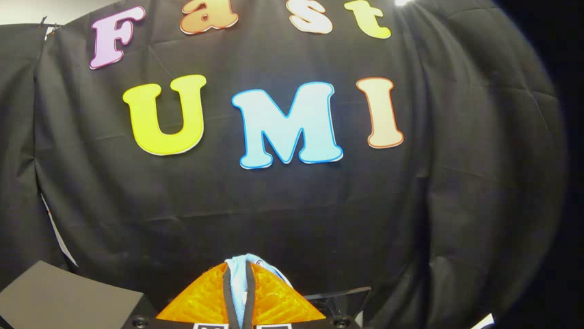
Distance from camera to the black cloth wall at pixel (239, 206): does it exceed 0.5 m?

Yes.

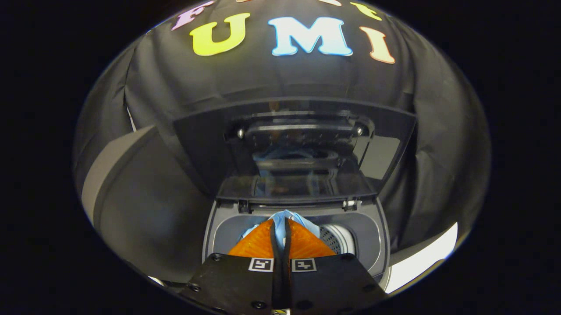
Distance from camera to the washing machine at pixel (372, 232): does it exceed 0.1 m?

Yes.

